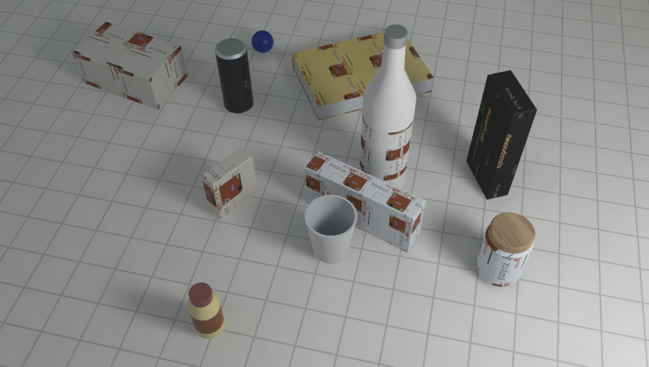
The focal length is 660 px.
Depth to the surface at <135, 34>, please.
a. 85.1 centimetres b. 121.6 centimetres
b
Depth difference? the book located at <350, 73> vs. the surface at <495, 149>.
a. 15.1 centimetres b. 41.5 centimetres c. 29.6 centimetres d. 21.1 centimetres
d
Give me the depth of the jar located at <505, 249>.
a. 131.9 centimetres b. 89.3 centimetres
b
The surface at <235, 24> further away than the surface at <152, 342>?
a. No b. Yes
b
